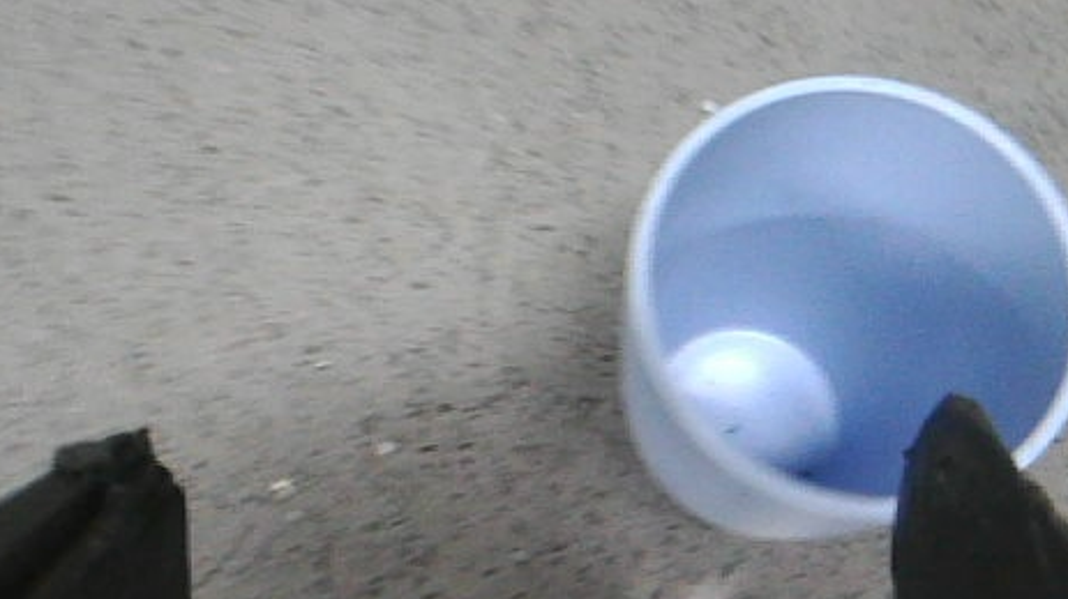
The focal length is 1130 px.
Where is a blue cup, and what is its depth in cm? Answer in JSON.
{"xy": [852, 247], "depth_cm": 24.7}
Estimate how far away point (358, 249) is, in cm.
30.4
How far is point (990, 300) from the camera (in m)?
0.217
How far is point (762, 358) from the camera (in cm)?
29.6
